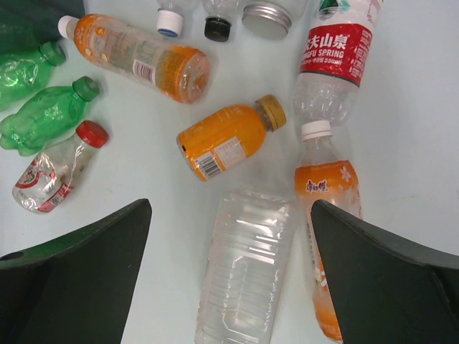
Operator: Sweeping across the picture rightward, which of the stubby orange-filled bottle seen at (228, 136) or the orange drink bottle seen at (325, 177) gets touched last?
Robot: The orange drink bottle.
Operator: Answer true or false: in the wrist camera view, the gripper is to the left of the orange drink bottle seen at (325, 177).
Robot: True.
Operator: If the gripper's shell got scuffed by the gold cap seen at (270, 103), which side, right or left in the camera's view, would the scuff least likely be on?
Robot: Left.
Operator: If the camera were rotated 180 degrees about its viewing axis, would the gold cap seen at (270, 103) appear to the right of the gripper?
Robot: No.
